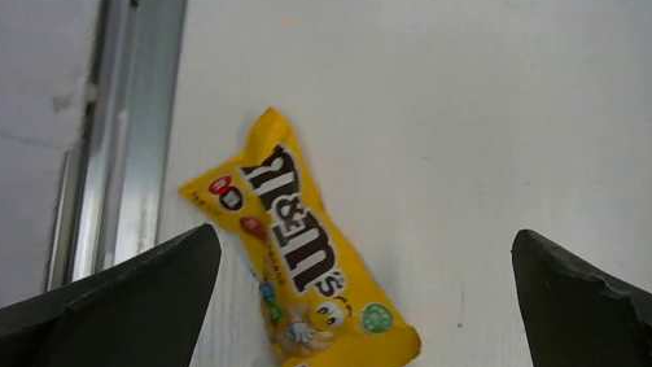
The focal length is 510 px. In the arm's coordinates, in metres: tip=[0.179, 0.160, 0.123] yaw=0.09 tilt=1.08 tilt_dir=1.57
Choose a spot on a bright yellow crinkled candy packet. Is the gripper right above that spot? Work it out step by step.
Bright yellow crinkled candy packet: pixel (337, 333)
Spot straight below the gripper: (338, 256)
Offset right in the image: about 0.000 m
Offset up in the image: about -0.036 m
Image right, in the arm's axes = (cos(yaw), sin(yaw)) = (cos(0.09), sin(0.09)) = (0.996, 0.090)
Image up, in the arm's axes = (-sin(yaw), cos(yaw)) = (-0.090, 0.996)
Move = offset right * image right + offset up * image up = 0.000 * (0.996, 0.090) + (-0.036) * (-0.090, 0.996) = (0.003, -0.036) m
Target = tip + move = (0.179, 0.160) + (0.003, -0.036) = (0.182, 0.124) m
Distance to move = sqrt(0.003^2 + (-0.036)^2) = 0.036 m
Lined up (within 0.02 m)? 0.036 >= 0.02, so no
